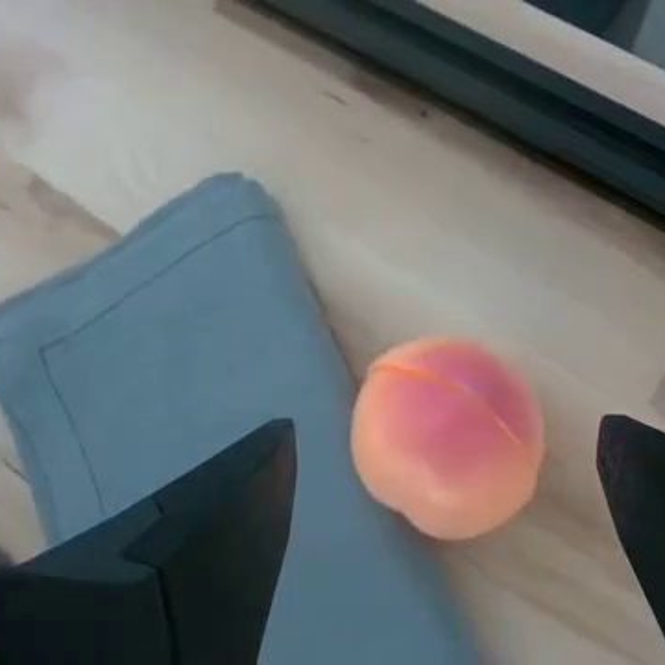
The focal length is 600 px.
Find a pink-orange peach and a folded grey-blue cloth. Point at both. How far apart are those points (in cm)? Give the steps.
Pink-orange peach: pixel (449, 438), depth ≈ 14.7 cm
Folded grey-blue cloth: pixel (152, 396), depth ≈ 19.5 cm
Gap across the image ≈ 9.2 cm
Depth gap = 19.5 − 14.7 = 4.8 cm
Straight-line distance = √(gap across the image² + depth gap²) = √(9.2² + 4.8²) = 10.4 cm
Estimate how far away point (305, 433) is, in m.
0.182
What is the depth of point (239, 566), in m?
0.077
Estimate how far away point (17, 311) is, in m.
0.205
